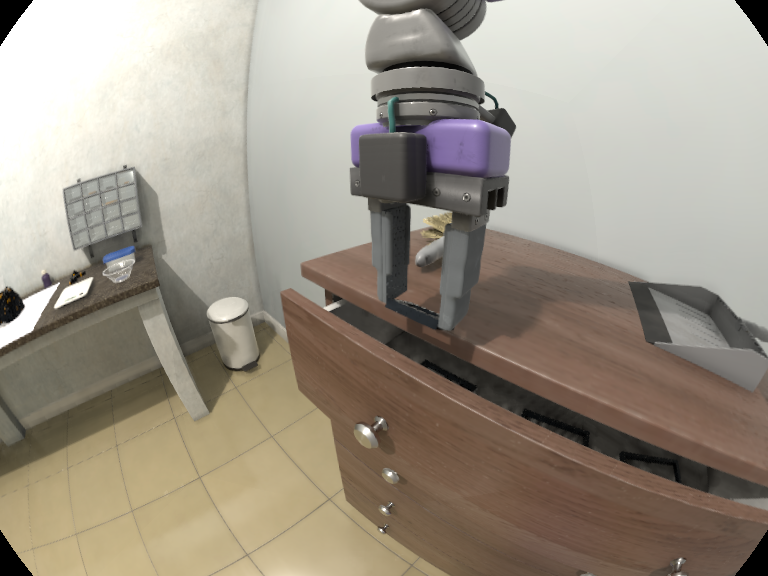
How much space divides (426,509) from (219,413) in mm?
1165

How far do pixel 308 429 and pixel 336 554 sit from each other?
594 mm

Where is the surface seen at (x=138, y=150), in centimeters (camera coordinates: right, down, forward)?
(-125.2, -70.1, 86.4)

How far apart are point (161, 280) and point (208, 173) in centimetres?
66.6

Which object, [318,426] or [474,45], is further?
[318,426]

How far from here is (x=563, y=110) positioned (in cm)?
39.8

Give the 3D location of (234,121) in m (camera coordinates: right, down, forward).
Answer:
(-0.867, -0.965, 1.215)

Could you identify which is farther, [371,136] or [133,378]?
[133,378]

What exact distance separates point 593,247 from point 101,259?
1970 millimetres

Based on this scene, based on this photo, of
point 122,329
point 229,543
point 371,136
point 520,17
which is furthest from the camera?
point 122,329

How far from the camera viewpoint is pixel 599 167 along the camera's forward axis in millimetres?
395

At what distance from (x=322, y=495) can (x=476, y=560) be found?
0.666 metres

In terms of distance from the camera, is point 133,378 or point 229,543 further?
point 133,378

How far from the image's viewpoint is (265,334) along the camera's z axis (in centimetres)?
173.5

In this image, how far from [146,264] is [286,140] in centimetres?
82.5

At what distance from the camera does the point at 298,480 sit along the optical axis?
86.7cm

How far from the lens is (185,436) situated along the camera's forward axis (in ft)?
3.050

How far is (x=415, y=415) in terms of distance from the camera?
232 mm

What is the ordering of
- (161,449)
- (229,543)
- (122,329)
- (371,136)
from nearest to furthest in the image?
(371,136)
(229,543)
(161,449)
(122,329)

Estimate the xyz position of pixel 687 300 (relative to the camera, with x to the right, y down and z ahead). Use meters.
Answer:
(0.570, 0.023, 0.283)

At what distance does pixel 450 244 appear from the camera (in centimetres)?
15.7

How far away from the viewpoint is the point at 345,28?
0.648 meters

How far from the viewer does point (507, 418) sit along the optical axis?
0.573 feet
